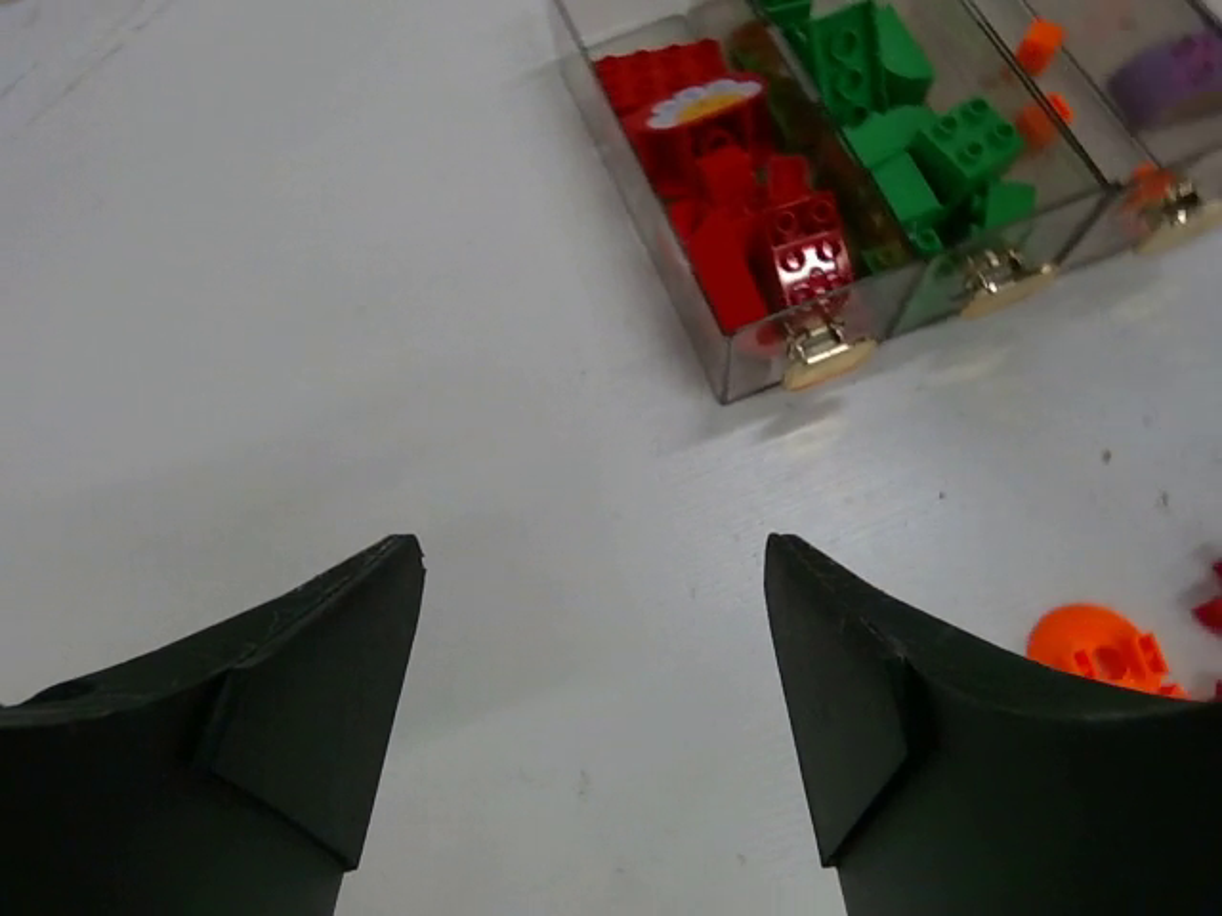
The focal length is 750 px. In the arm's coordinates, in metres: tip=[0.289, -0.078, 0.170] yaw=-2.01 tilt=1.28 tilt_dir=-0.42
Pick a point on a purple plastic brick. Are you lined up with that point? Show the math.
Purple plastic brick: at (1169, 84)
Going straight down, the gripper lands at: (635, 662)
Offset right in the image ≈ 0.255 m
Offset up in the image ≈ 0.250 m
Image right, in the arm's axes = (cos(yaw), sin(yaw)) = (cos(-2.01), sin(-2.01)) = (-0.425, -0.905)
Image up, in the arm's axes = (-sin(yaw), cos(yaw)) = (0.905, -0.425)
Move = offset right × image right + offset up × image up = 0.255 × (-0.425, -0.905) + 0.250 × (0.905, -0.425) = (0.118, -0.337) m
Goal = tip + move = (0.289, -0.078) + (0.118, -0.337) = (0.407, -0.415) m
Distance to move = √(0.118² + (-0.337)²) = 0.357 m
Lined up (within 0.02 m)? 0.357 ≥ 0.02, so no
